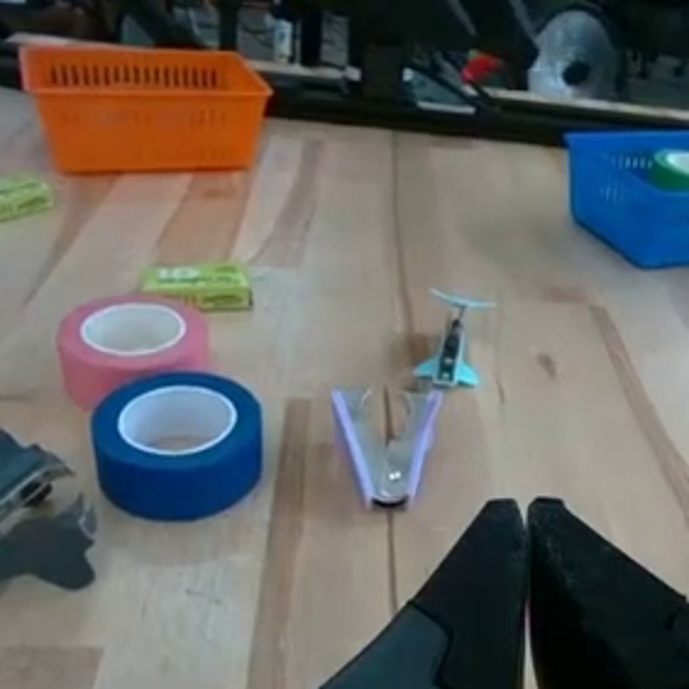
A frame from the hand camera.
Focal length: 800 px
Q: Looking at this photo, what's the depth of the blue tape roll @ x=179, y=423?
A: around 29.7 cm
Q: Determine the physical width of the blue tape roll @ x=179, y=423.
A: around 5.6 cm
